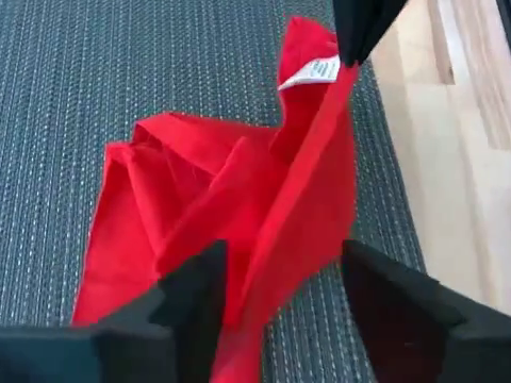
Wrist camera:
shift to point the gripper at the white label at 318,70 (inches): right 1.2 / up 2.2
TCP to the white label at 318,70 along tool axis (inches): 5.2
